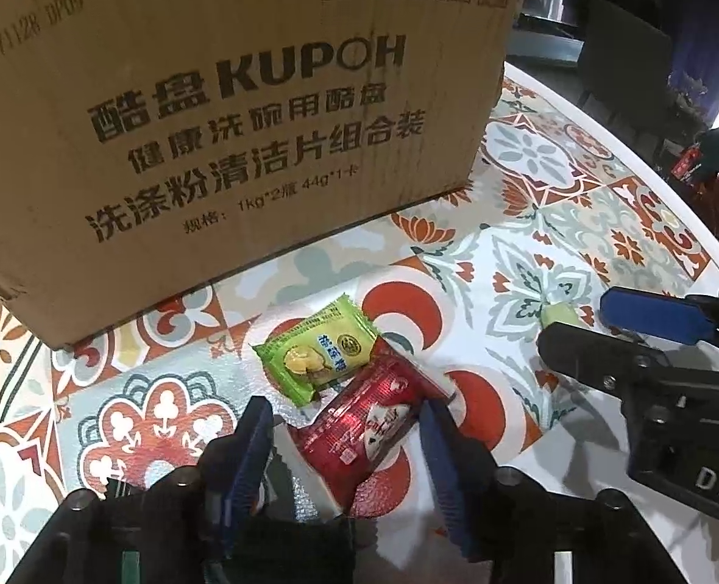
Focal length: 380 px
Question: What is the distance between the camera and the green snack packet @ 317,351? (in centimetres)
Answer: 13.0 cm

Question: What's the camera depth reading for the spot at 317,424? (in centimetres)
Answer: 11.0 cm

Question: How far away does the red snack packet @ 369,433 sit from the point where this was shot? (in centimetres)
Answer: 11.0 cm

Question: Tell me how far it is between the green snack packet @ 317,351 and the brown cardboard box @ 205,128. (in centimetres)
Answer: 8.4 cm

